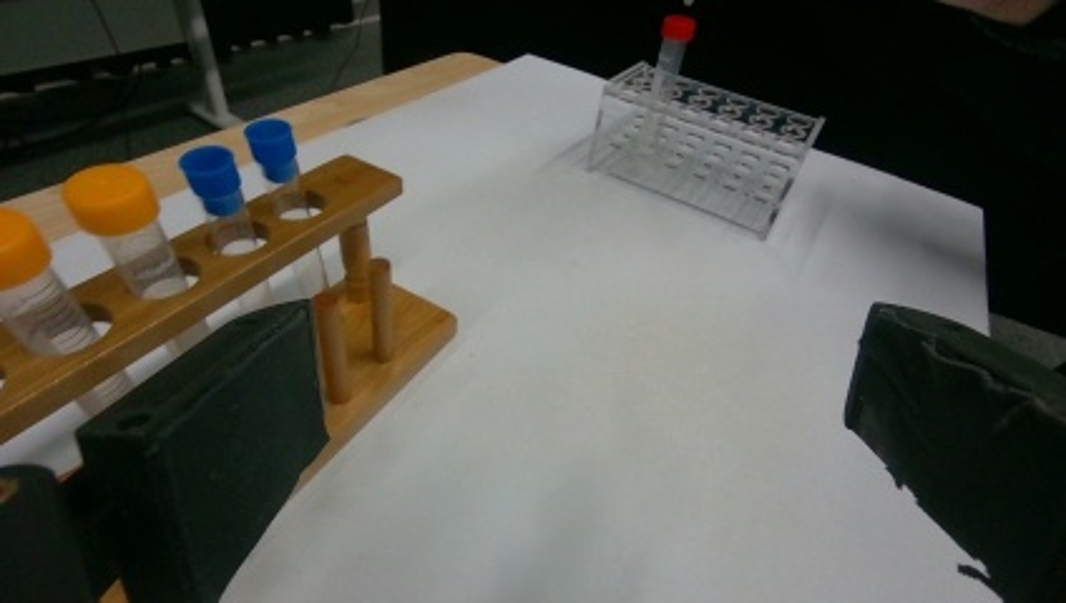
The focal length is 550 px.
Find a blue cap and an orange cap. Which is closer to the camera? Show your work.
Blue cap: pixel (267, 131), depth ≈ 19.6 cm
Orange cap: pixel (109, 194), depth ≈ 15.1 cm
Comparison: 15.1 < 19.6
Answer: orange cap
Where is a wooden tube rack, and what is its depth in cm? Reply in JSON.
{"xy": [350, 187], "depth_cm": 24.1}
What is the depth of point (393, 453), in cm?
24.2
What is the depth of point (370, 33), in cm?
244.0
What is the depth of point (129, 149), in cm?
150.4
